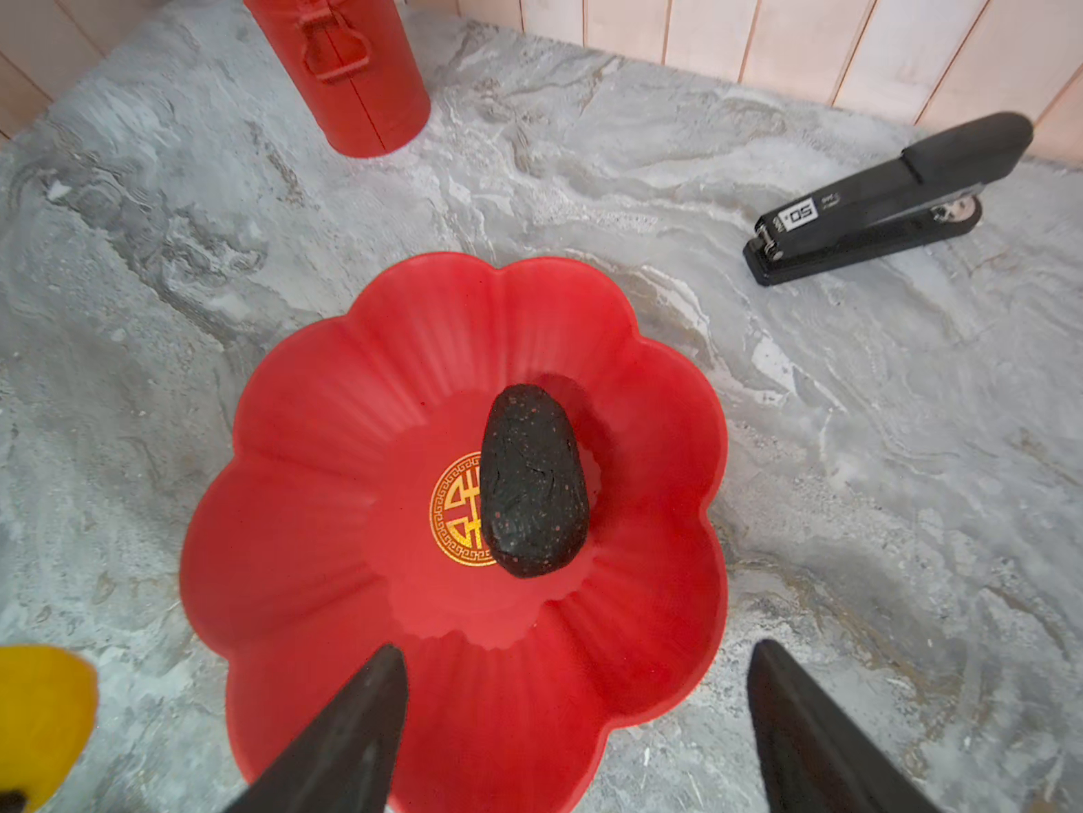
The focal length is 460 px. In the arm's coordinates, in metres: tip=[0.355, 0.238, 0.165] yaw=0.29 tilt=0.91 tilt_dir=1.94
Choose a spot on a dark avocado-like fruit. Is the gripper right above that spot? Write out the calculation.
Dark avocado-like fruit: at (533, 493)
Going straight down, the gripper lands at: (595, 650)
Gap right in the picture ~ -0.024 m
Gap up in the picture ~ 0.059 m
Picture right, in the arm's axes = (cos(yaw), sin(yaw)) = (cos(0.29), sin(0.29)) = (0.958, 0.286)
Picture up, in the arm's axes = (-sin(yaw), cos(yaw)) = (-0.286, 0.958)
Move = gap right * picture right + gap up * picture up = -0.024 * (0.958, 0.286) + 0.059 * (-0.286, 0.958) = (-0.040, 0.050) m
Goal = tip + move = (0.355, 0.238) + (-0.040, 0.050) = (0.315, 0.288) m
Length of the move = sqrt((-0.040)**2 + 0.050**2) = 0.064 m
Lined up (within 0.02 m)? 0.064 >= 0.02, so no
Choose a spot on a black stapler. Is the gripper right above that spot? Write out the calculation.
Black stapler: at (886, 200)
Going straight down, the gripper lands at: (595, 650)
Gap right in the picture ~ 0.173 m
Gap up in the picture ~ 0.213 m
Picture right, in the arm's axes = (cos(yaw), sin(yaw)) = (cos(0.29), sin(0.29)) = (0.958, 0.286)
Picture up, in the arm's axes = (-sin(yaw), cos(yaw)) = (-0.286, 0.958)
Move = gap right * picture right + gap up * picture up = 0.173 * (0.958, 0.286) + 0.213 * (-0.286, 0.958) = (0.105, 0.254) m
Goal = tip + move = (0.355, 0.238) + (0.105, 0.254) = (0.460, 0.492) m
Length of the move = sqrt(0.105**2 + 0.254**2) = 0.275 m
Lined up (within 0.02 m)? 0.275 >= 0.02, so no
